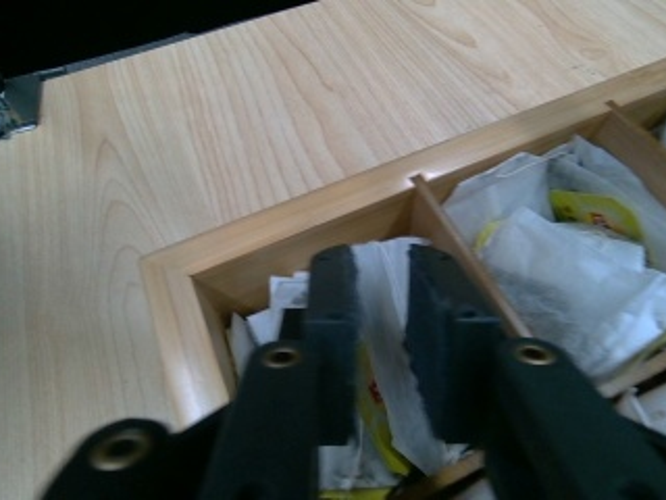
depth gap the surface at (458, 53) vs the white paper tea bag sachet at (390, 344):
0.173 meters
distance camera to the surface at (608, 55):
0.261 meters
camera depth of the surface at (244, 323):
0.127 meters
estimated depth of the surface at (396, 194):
0.127 meters
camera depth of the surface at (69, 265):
0.211 meters
